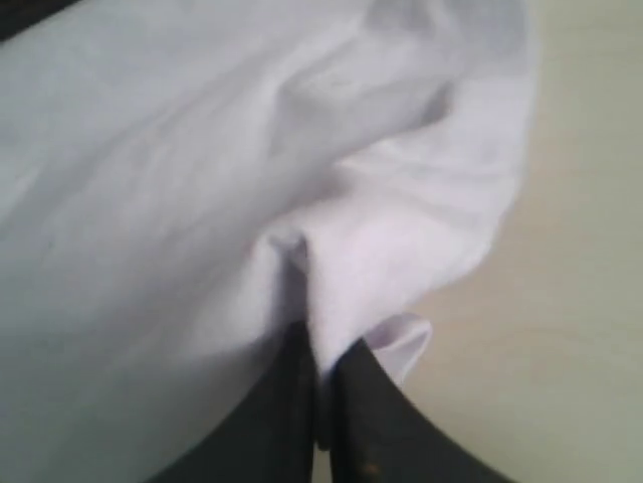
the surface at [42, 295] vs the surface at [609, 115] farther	the surface at [42, 295]
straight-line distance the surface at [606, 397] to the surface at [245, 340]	90 millimeters
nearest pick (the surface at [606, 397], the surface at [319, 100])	the surface at [606, 397]
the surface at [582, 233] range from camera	132 millimeters
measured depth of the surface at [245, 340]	125 millimeters
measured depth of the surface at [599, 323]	126 millimeters
